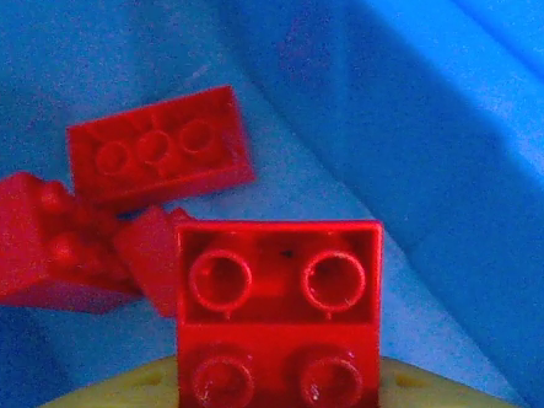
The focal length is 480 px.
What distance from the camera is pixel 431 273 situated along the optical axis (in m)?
0.15

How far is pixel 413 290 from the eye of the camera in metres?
0.16

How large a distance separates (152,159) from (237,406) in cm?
11.4

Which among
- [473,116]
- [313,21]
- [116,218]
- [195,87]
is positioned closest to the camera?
[473,116]

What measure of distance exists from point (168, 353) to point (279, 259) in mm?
116

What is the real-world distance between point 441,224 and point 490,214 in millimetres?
27

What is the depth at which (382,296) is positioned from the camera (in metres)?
0.17

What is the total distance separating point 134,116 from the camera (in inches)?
6.77

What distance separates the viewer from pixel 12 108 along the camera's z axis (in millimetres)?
148

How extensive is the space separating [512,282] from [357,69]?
0.170 ft

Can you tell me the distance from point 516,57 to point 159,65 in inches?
5.16

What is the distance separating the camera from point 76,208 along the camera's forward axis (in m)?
0.14

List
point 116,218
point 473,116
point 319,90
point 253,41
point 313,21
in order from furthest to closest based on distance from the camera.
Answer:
1. point 116,218
2. point 253,41
3. point 319,90
4. point 313,21
5. point 473,116

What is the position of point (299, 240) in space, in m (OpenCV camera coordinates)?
(0.004, 0.006, 0.074)

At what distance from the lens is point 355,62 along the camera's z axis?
0.296 feet

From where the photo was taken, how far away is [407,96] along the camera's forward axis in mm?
82

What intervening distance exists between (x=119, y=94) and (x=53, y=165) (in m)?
0.04

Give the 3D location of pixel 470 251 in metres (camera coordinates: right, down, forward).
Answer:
(0.043, 0.010, 0.103)

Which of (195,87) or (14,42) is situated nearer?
(14,42)

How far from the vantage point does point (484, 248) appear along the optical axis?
0.315 ft

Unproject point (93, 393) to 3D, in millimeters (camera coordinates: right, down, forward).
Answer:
(-28, 29, 73)

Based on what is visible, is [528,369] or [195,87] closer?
[528,369]

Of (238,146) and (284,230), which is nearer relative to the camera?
(284,230)
